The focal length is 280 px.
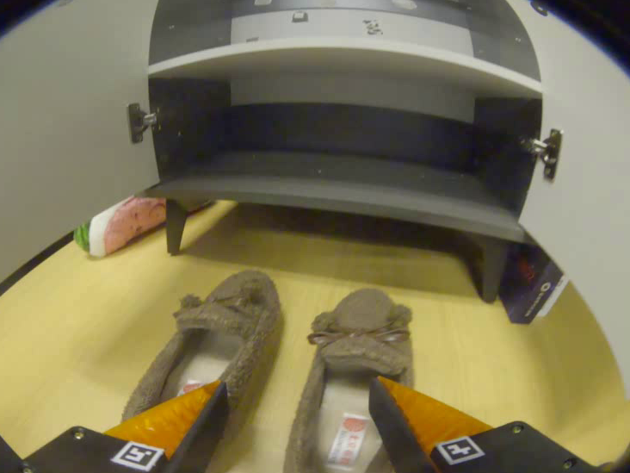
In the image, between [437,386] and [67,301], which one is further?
[67,301]

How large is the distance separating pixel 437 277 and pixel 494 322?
4.44 inches

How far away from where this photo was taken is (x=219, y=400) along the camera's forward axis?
0.11m

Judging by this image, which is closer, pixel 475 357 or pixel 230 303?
pixel 230 303

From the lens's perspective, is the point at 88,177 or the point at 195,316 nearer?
the point at 195,316

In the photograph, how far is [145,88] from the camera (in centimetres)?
25.9

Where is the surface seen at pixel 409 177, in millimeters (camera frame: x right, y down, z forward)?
(138, -100, 384)

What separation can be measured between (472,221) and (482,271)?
0.616 feet

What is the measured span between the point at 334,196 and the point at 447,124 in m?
0.37

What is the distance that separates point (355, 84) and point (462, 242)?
0.40 meters

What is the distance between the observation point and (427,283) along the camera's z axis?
1.163 feet

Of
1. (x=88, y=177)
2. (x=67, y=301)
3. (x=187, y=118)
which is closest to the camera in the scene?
(x=88, y=177)

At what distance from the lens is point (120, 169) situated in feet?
0.82

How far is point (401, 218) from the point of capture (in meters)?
0.28

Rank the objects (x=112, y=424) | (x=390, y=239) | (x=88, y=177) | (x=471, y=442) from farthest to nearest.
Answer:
1. (x=390, y=239)
2. (x=88, y=177)
3. (x=112, y=424)
4. (x=471, y=442)

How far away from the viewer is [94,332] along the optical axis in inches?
8.91

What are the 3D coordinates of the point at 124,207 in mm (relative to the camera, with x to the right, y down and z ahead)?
(-295, -63, 357)

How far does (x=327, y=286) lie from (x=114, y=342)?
0.876 ft

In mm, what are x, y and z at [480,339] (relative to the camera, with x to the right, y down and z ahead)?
(199, 127, 261)

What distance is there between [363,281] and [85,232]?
1.382 feet

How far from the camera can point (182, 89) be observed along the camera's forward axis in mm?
333

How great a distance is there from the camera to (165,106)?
308 mm

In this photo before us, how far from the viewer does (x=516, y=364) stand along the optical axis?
0.22m
